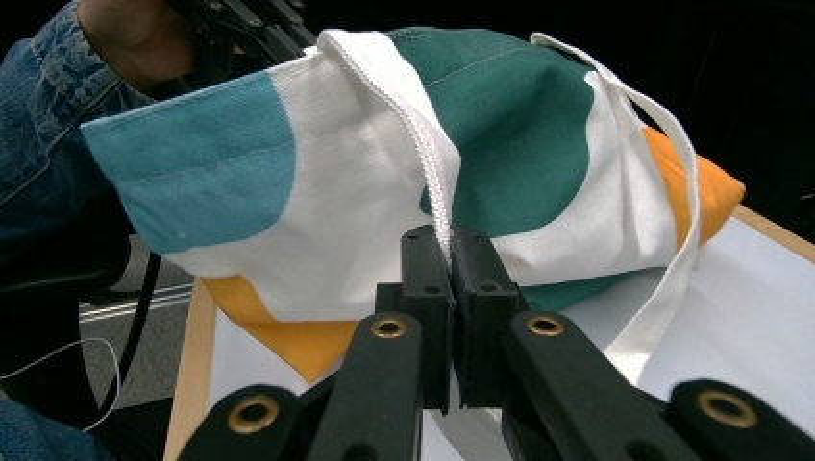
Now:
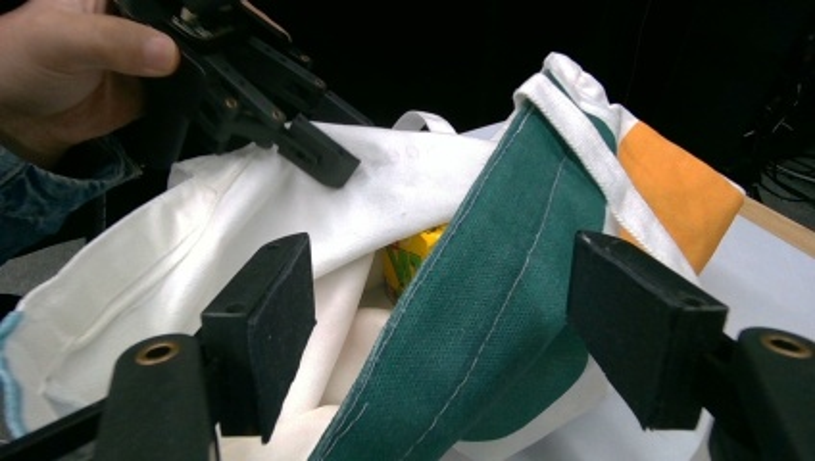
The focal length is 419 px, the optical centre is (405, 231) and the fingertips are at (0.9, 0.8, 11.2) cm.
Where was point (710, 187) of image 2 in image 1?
[711, 174]
